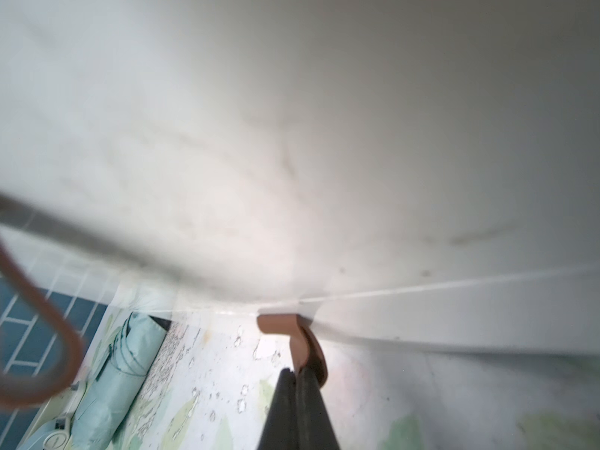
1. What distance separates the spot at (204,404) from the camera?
Somewhere near 7.3in.
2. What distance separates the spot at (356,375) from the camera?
Somewhere near 4.9in.
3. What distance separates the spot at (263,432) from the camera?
Somewhere near 2.5in.
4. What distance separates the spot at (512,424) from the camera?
Somewhere near 3.4in.
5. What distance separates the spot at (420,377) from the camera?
Somewhere near 4.2in.
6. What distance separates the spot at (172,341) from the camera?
Somewhere near 10.1in.
